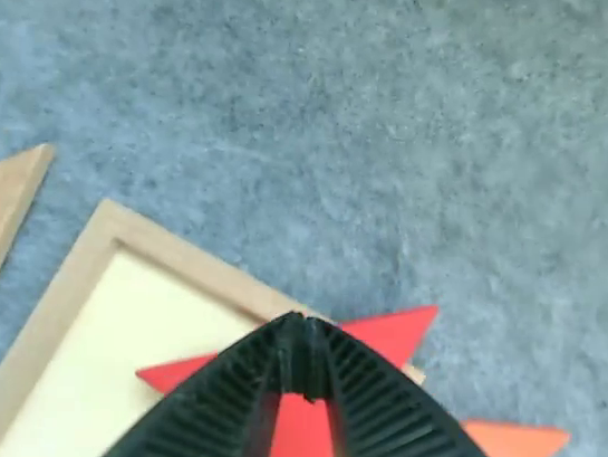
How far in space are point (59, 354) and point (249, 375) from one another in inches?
3.89

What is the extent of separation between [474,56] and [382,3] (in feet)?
0.126

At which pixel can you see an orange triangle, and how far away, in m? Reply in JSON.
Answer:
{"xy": [514, 446], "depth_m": 0.156}

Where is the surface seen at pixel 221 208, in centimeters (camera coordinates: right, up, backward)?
(-2.8, 0.7, -17.6)

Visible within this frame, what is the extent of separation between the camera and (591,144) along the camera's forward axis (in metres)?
0.174

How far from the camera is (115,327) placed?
0.172 meters

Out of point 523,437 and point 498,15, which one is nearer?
point 523,437

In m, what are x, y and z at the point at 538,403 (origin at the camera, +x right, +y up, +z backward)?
(0.079, -0.059, -0.166)

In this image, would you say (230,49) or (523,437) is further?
(230,49)

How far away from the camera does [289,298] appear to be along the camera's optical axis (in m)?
0.165

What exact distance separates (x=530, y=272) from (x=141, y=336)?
0.440 feet

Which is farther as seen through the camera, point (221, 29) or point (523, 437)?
point (221, 29)

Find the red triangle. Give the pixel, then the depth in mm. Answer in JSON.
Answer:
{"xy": [386, 334], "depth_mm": 152}

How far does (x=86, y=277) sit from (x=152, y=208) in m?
0.030

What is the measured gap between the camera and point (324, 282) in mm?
173

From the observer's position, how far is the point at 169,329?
171 millimetres

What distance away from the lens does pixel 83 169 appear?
179mm

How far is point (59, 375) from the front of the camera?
171 mm

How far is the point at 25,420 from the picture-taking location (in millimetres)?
170
